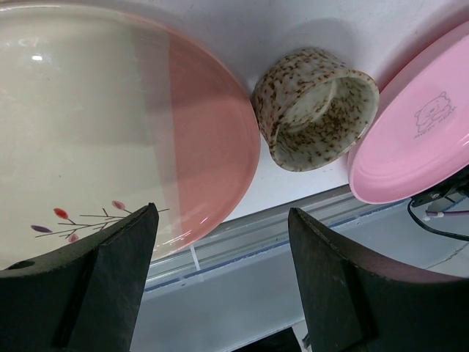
Operator: Which way should the camera pan to push the pink plate at (x=415, y=144) further from the centre of the view, left or right?
a. right b. left
Robot: b.
Operator: Before grasping, the arm should get the cream-and-pink plate at (x=122, y=117) into the image centre. Should the camera yaw right or left?
a. left b. right
Robot: a.
Operator: If every pixel's y were replaced by height minus y, which side would the cream-and-pink plate at (x=122, y=117) land on, right or left?
a. left b. right
Robot: a.
Operator: Were the pink plate at (x=415, y=144) exchanged with an item placed at the very middle of the picture, in which direction, left or right, would the pink plate at (x=415, y=144) be carried?
a. right b. left
Robot: b.
